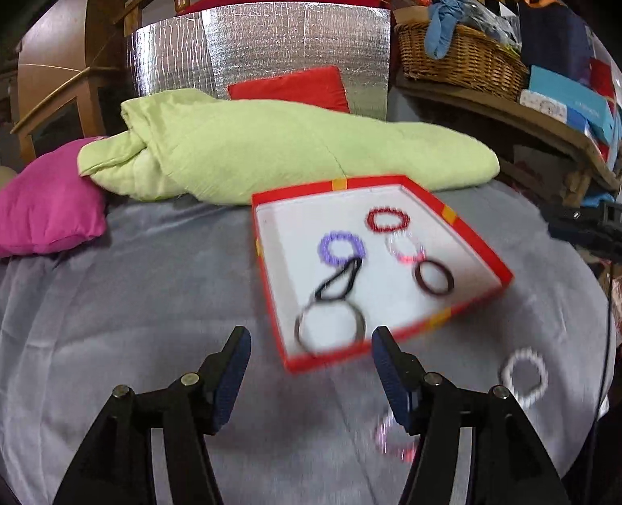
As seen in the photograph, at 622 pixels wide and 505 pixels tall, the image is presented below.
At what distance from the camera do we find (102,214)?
0.327 meters

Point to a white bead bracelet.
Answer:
(525,376)

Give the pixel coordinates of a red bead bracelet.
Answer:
[388, 220]

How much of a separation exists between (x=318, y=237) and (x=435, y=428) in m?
0.275

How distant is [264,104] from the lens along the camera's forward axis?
0.361 meters

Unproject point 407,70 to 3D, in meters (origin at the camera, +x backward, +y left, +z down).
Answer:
(-0.643, -0.337, -0.645)

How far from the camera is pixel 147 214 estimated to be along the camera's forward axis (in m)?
0.378

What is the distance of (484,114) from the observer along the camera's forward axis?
0.510m

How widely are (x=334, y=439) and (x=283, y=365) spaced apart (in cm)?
7.7

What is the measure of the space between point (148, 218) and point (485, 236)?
1.920 ft

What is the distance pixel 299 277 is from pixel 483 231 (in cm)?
31.7

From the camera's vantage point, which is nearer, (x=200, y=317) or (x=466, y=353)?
(x=466, y=353)

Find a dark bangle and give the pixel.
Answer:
(434, 278)

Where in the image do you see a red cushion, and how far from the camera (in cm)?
(293, 89), 73.8 cm

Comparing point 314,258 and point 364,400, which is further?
point 314,258

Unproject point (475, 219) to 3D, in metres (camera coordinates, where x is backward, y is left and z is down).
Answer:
(-0.367, -0.293, -0.064)

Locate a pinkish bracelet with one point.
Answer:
[394, 438]

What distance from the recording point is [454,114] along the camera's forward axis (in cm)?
86.9

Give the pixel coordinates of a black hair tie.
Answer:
(338,284)

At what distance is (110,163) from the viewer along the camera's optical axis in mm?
294

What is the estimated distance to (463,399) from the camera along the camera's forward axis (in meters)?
0.062

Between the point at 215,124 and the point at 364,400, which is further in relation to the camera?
the point at 215,124

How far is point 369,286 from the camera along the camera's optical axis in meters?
0.250
